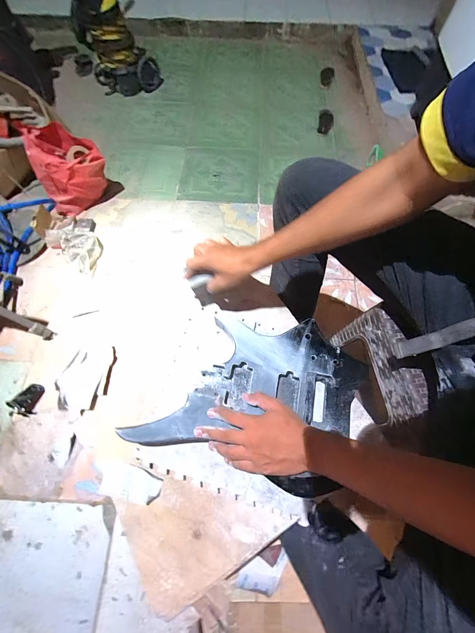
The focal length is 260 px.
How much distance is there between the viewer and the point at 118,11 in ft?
4.164

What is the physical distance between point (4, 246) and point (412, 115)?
200.7 cm

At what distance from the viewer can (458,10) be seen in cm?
95.0

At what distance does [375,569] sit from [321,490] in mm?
98

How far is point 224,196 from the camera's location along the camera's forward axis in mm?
1254

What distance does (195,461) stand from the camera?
1.446 ft

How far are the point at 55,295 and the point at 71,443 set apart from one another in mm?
563

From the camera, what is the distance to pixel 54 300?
3.350ft

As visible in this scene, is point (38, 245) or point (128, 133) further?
point (128, 133)

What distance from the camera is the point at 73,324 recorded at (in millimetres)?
975

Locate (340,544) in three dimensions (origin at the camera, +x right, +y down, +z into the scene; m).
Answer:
(0.146, 0.324, 0.371)

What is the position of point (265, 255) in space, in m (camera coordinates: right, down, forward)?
(0.046, -0.099, 0.423)

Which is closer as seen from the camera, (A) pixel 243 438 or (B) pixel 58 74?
(A) pixel 243 438

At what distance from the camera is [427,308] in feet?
1.337

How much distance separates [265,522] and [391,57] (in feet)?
7.266

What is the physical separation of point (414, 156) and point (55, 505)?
1117 mm

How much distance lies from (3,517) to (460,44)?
2232 millimetres

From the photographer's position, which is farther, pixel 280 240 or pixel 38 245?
pixel 38 245

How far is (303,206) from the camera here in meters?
0.475

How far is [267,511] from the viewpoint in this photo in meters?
0.422

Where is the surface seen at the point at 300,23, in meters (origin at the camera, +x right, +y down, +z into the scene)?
(0.416, -1.933, 1.731)

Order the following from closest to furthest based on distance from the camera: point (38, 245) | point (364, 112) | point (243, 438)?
point (243, 438) → point (38, 245) → point (364, 112)

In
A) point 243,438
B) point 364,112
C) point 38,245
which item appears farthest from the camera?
point 364,112
